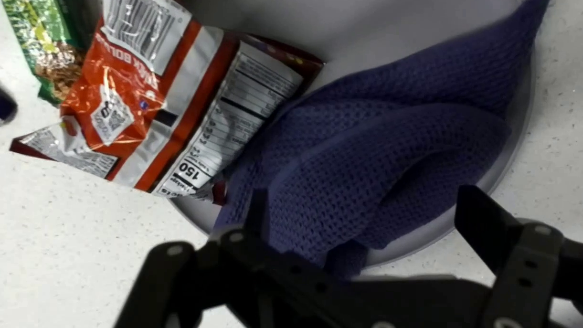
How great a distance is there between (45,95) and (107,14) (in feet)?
0.342

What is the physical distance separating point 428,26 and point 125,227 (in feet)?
0.910

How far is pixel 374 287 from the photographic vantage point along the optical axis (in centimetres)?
9.4

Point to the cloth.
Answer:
(351, 175)

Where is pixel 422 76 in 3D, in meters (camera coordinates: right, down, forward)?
(0.073, -0.049, 0.195)

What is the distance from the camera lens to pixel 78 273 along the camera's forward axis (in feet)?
1.072

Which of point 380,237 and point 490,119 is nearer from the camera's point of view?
point 490,119

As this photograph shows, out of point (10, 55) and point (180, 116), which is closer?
point (180, 116)

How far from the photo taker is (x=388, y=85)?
0.199m

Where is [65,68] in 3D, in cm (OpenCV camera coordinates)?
(-13.9, -5.9, 21.7)

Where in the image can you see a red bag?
[170,108]

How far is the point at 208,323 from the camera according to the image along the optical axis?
0.350 m

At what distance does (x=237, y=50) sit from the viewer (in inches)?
7.24

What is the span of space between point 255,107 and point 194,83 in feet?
0.129

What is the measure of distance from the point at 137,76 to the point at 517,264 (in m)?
0.175

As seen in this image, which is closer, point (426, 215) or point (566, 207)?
point (426, 215)

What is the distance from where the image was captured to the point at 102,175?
0.203m

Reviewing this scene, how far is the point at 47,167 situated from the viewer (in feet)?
0.916

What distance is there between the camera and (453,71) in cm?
19.3
